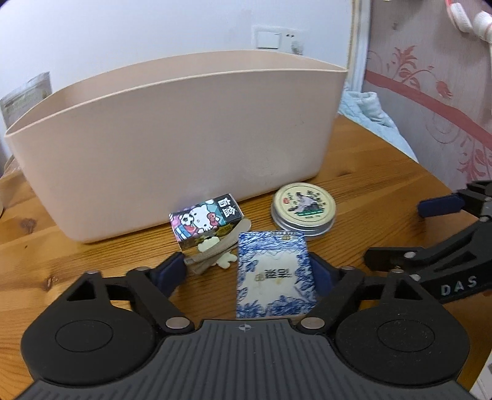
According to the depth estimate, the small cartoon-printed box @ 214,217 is 6.5 inches from the camera.
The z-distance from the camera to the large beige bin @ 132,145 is 4.8 inches.
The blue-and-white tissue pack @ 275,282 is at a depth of 4.9 inches.
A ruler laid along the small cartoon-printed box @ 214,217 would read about 2.0 inches.
